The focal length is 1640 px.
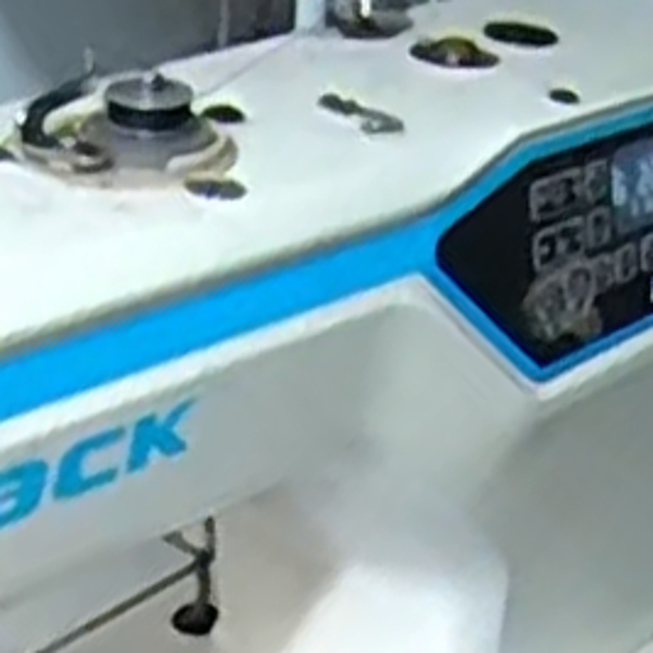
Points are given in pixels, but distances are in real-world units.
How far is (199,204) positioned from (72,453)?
6.3 cm

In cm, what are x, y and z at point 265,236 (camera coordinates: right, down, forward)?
(-1.4, -2.0, 36.9)

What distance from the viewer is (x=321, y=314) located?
393 mm

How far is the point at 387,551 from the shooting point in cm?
49.7

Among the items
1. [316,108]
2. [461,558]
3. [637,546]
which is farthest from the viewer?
[637,546]

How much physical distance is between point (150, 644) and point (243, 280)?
0.869 feet

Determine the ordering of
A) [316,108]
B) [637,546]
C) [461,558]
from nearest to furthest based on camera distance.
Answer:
[316,108] < [461,558] < [637,546]

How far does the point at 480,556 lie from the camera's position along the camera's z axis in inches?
19.09

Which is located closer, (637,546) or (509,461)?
(509,461)

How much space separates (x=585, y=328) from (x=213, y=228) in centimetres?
15.1

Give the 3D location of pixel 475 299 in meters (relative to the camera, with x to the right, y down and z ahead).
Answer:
(0.039, -0.007, 0.430)

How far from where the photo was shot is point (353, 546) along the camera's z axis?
19.93 inches

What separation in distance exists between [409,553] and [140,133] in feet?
0.554

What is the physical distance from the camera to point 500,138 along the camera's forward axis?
0.432m

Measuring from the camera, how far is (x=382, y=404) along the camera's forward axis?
1.401 feet

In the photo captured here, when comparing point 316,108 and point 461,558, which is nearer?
point 316,108

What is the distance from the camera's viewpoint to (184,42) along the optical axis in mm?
1035

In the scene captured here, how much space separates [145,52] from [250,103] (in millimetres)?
617

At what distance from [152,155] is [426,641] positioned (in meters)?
0.252

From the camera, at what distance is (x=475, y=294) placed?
1.406ft

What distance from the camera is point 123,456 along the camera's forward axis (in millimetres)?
361

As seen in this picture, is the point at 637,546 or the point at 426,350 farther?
the point at 637,546

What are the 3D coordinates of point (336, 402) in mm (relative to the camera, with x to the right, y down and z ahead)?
(3, 19, 419)
